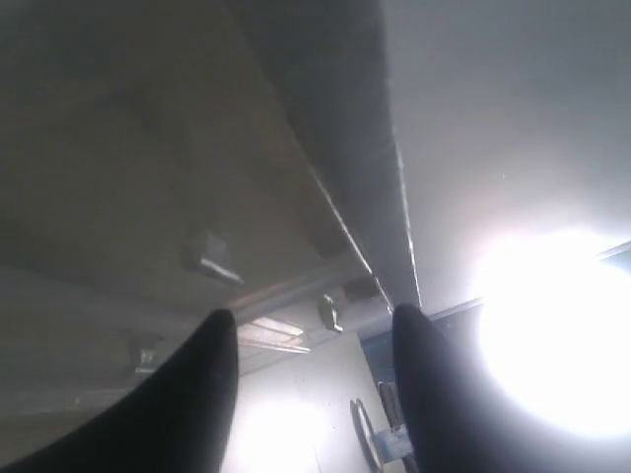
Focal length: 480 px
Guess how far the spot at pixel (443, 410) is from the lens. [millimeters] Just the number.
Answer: 89
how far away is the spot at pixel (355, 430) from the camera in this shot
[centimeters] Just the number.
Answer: 126.3
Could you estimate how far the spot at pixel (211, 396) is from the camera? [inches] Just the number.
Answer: 4.0
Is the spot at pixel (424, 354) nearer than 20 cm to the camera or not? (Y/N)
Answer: Y
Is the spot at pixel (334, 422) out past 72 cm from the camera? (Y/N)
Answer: Y
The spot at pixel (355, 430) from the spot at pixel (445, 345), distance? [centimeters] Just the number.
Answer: 128.8
